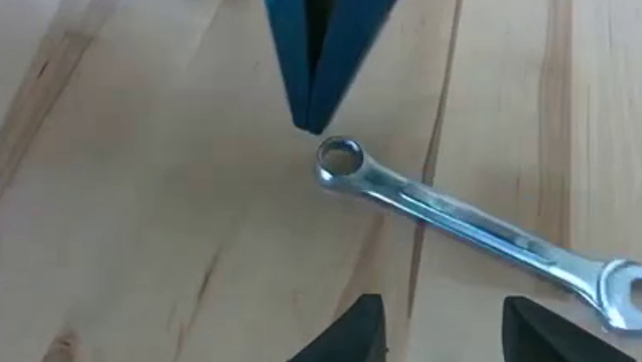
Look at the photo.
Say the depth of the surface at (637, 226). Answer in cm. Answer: 14.8 cm, roughly.
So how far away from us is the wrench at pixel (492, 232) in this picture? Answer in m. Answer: Its depth is about 0.147 m.
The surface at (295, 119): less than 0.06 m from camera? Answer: No
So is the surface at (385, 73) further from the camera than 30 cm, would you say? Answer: No
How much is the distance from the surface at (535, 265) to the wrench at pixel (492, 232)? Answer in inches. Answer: Around 0.6 in.
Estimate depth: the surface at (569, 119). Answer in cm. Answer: Around 17.1 cm.
